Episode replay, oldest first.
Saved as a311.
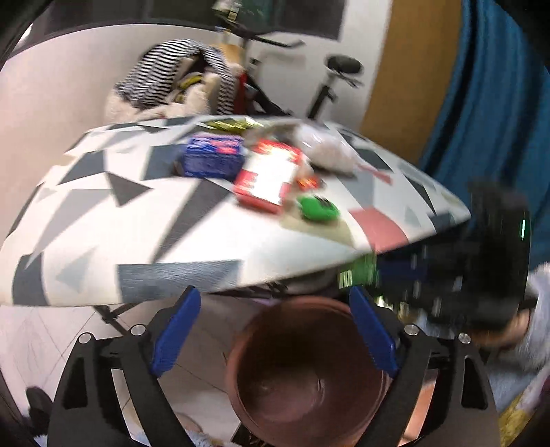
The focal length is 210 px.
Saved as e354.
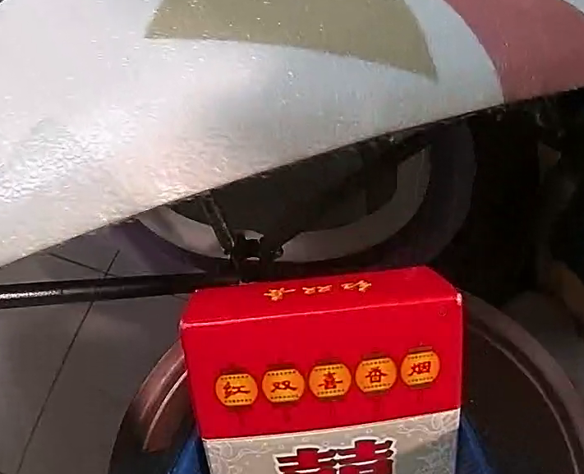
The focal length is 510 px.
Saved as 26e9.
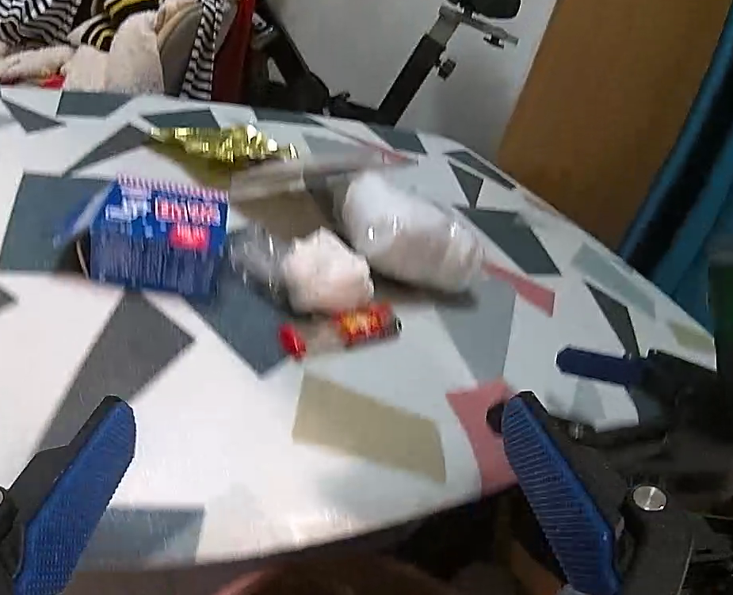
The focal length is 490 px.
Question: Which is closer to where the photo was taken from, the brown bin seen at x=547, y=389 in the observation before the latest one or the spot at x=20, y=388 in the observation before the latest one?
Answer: brown bin seen at x=547, y=389 in the observation before the latest one

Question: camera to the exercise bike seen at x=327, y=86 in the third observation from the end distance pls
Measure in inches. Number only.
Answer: 36.4

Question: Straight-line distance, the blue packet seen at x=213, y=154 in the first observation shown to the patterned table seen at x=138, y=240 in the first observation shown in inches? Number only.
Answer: 5.7

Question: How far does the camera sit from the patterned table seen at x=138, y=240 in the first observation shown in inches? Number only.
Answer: 7.1

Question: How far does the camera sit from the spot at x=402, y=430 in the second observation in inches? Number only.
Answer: 3.9

